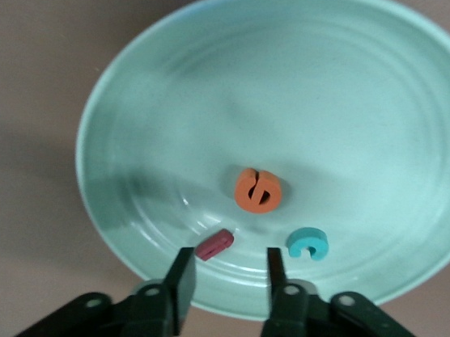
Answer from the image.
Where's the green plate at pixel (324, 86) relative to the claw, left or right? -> Right.
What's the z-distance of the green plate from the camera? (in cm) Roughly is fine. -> 14 centimetres.
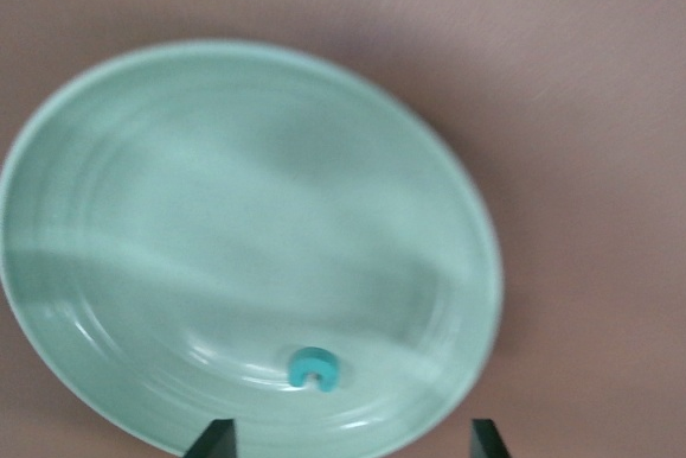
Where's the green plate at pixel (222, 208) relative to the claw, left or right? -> Left.
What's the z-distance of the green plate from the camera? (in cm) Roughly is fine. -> 19 centimetres.
